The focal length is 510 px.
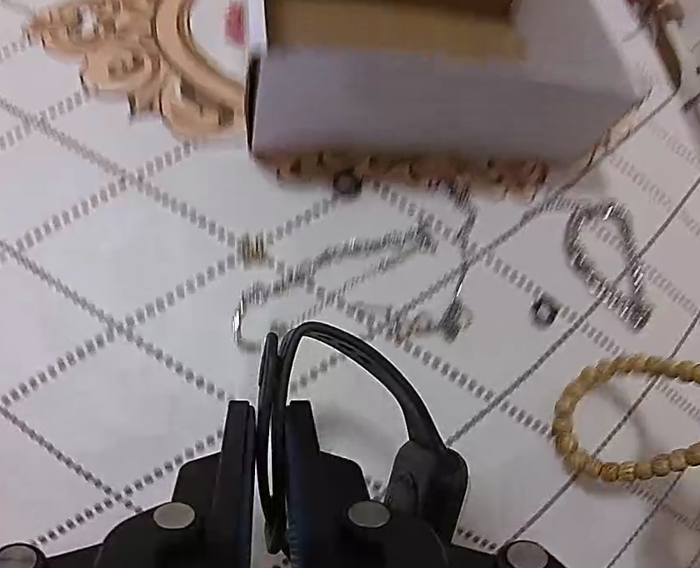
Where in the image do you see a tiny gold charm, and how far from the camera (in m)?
(253, 247), 0.215 m

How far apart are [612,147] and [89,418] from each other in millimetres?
323

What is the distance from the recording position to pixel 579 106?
0.696 feet

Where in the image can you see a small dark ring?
(542, 310)

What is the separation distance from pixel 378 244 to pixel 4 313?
0.167 metres

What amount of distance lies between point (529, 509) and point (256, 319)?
152 mm

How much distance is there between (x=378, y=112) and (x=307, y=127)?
0.031 m

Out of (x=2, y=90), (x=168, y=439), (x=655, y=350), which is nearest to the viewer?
(x=168, y=439)

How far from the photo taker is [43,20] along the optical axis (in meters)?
0.225

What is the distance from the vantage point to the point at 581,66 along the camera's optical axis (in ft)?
0.796

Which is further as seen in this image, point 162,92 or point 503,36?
point 503,36

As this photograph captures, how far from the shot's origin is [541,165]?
0.267 metres

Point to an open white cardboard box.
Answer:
(428, 100)

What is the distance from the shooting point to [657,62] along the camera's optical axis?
337mm

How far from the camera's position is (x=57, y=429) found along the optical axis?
0.173 metres

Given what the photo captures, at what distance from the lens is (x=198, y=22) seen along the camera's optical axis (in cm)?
24.5

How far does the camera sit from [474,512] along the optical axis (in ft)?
0.670

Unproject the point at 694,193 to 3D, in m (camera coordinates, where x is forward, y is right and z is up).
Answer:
(0.299, 0.248, 0.062)

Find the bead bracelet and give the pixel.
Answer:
(637, 421)

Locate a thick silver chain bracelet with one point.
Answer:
(607, 262)

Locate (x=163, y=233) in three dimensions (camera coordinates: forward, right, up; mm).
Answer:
(207, -79, 22)

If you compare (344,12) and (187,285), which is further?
(344,12)

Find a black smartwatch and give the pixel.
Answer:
(416, 462)
